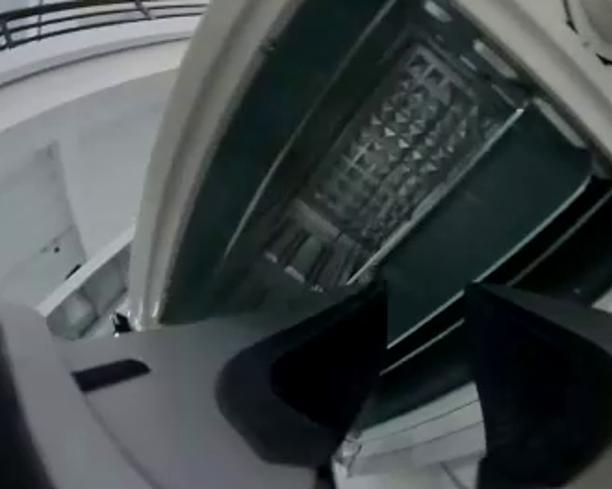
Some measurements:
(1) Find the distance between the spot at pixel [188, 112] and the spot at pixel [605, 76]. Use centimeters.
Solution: About 16.3 centimeters.
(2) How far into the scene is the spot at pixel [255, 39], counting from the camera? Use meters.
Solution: About 0.094 meters.
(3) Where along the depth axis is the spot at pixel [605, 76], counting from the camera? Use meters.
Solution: About 0.041 meters.
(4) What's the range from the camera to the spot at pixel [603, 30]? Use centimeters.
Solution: About 3.2 centimeters.
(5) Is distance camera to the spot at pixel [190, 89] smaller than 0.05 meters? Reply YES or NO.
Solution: NO.
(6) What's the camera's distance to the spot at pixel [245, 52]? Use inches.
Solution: About 3.9 inches.
